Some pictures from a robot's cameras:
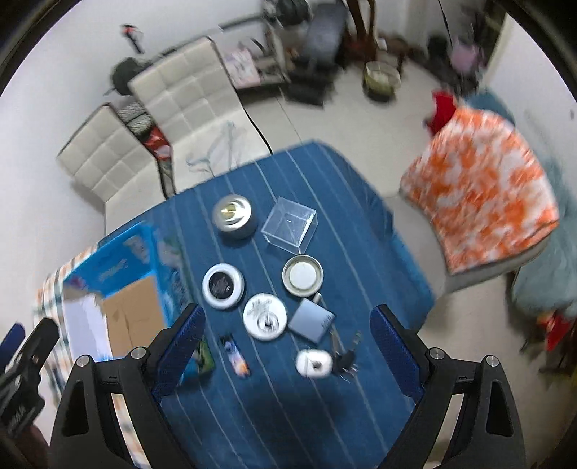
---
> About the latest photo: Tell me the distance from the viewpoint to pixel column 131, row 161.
About 86.4 centimeters.
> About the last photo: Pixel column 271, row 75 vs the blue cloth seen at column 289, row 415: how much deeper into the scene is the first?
About 114.5 centimeters.
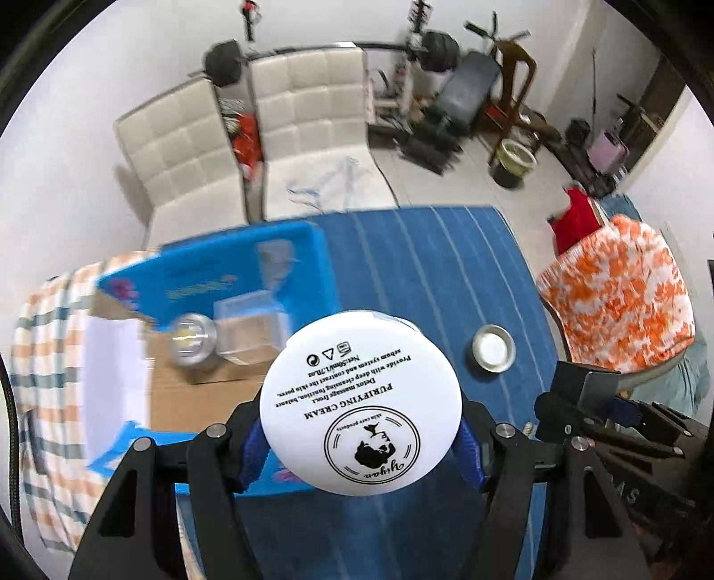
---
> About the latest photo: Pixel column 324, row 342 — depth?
About 8.5 centimeters.
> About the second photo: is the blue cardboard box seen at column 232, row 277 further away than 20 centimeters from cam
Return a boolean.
True
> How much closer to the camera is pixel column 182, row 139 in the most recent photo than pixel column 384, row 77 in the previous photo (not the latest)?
43.2 centimeters.
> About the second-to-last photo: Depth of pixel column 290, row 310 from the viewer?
About 36.7 centimeters.
